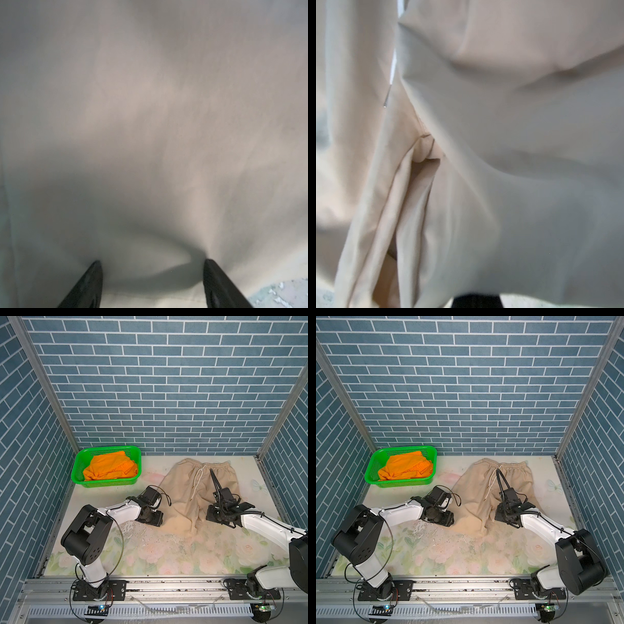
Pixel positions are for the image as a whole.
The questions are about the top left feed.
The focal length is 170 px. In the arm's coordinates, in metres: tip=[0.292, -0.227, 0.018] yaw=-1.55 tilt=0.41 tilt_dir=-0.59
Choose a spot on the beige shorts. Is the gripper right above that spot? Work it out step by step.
Beige shorts: pixel (179, 134)
Where the gripper would land: (148, 257)
Offset right in the picture ≈ 0.014 m
Offset up in the picture ≈ 0.067 m
Picture right, in the arm's axes = (cos(yaw), sin(yaw)) = (cos(-1.55), sin(-1.55)) = (0.021, -1.000)
Picture up, in the arm's axes = (-sin(yaw), cos(yaw)) = (1.000, 0.021)
Move = offset right × picture right + offset up × picture up = 0.014 × (0.021, -1.000) + 0.067 × (1.000, 0.021) = (0.067, -0.013) m
Target = tip + move = (0.292, -0.227) + (0.067, -0.013) = (0.359, -0.240) m
Length of the move = √(0.067² + (-0.013)²) = 0.068 m
Lined up (within 0.02 m)? 0.068 ≥ 0.02, so no
